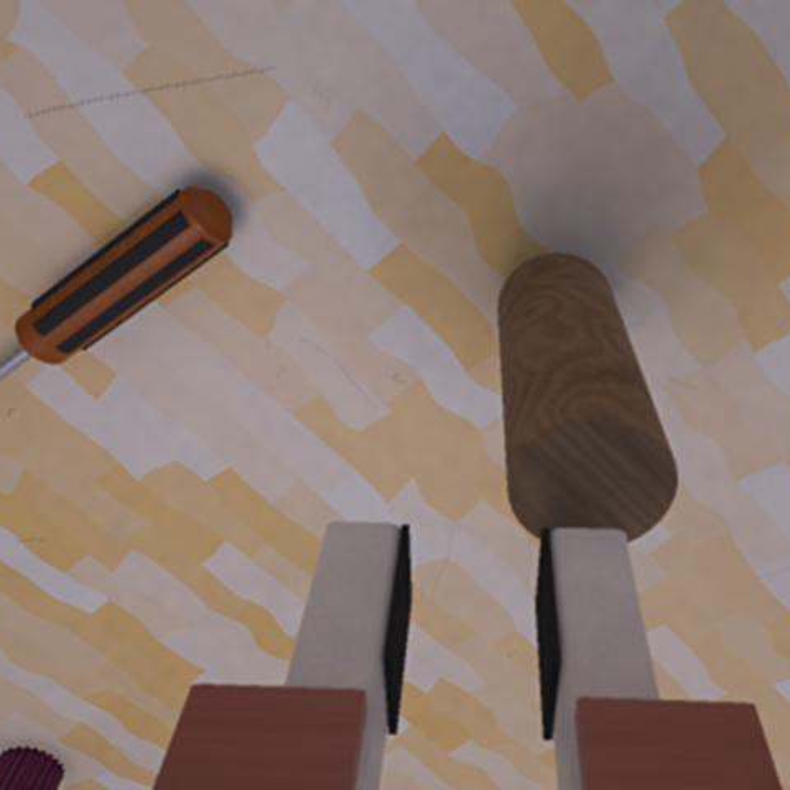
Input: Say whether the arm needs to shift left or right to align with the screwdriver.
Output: left
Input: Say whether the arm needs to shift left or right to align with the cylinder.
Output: right
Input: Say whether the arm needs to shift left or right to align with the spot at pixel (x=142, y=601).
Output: left
